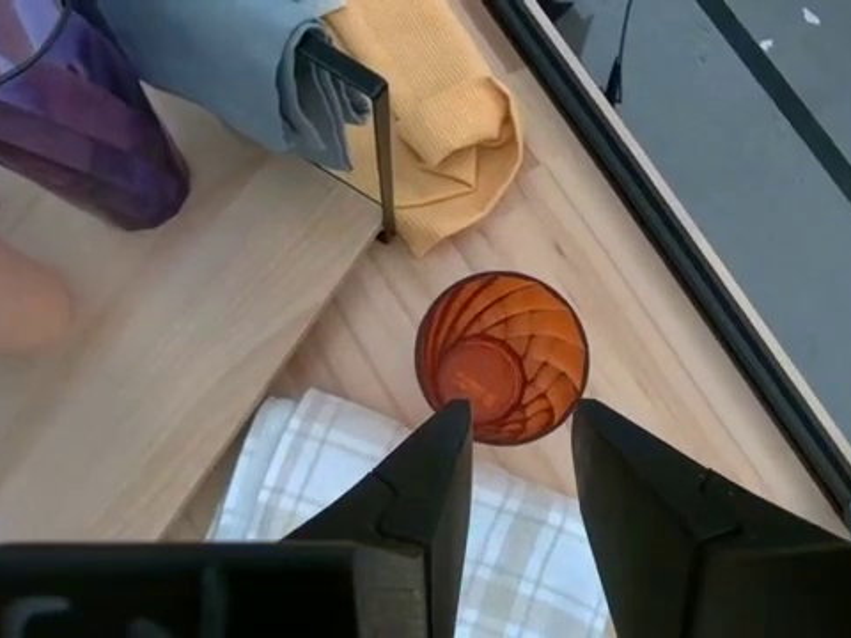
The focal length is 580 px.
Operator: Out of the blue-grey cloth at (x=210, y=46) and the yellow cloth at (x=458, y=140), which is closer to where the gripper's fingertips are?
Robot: The blue-grey cloth
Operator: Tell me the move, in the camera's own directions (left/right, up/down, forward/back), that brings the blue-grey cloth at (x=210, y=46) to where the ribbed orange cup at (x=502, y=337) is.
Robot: Right by 0.136 m, down by 0.132 m, forward by 0.145 m
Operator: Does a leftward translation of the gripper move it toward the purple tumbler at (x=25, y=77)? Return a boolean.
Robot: True
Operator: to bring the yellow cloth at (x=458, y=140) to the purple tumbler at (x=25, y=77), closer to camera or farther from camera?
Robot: Closer
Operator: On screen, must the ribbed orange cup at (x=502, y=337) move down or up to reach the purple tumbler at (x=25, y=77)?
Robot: Up
